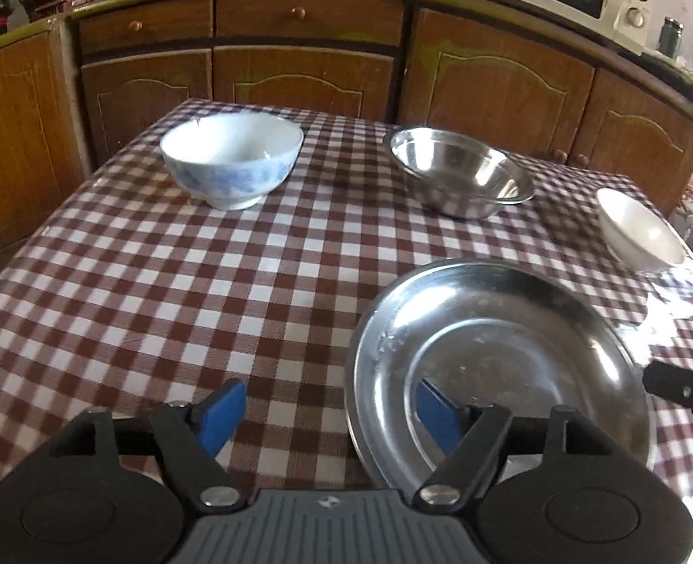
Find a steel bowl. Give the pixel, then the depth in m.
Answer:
(463,173), 0.423 m

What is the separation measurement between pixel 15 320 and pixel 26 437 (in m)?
0.098

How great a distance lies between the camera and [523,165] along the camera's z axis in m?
0.514

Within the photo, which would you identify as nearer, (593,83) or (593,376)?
(593,376)

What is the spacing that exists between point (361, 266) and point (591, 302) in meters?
0.227

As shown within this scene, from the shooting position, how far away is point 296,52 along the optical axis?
24.37 inches

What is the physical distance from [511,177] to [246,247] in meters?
0.301

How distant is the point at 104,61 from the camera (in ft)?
2.014

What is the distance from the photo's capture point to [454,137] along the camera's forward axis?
422 millimetres

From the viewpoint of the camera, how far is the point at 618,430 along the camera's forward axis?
18.6cm

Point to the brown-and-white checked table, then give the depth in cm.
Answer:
[159,309], 23.6 cm

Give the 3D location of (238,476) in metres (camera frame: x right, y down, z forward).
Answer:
(-0.056, 0.101, 0.168)

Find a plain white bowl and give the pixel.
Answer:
[638,234]

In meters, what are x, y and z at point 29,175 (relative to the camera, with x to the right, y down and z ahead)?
(-0.818, -0.292, 0.669)

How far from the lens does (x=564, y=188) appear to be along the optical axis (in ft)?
1.572

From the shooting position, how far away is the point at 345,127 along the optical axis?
0.505 meters

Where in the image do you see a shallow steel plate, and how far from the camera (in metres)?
(508,349), 0.243 metres

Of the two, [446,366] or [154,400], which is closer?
[154,400]

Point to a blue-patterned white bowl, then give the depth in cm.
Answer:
(233,169), 26.1 cm

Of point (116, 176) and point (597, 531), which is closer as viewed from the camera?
point (597, 531)

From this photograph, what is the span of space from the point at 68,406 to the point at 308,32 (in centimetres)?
70.2

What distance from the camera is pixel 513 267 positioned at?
263 mm
